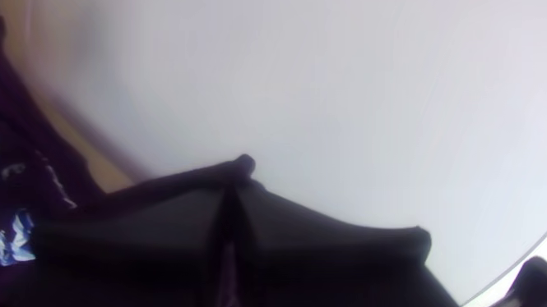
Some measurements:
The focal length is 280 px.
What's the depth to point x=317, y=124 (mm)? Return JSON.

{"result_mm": 536}

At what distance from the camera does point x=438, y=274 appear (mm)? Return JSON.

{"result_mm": 615}

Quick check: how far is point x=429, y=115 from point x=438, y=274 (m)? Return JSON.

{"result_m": 0.456}

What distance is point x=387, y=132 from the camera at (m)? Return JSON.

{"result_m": 0.499}

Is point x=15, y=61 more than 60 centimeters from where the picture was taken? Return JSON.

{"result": true}

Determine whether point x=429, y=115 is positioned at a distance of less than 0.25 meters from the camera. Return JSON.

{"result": false}

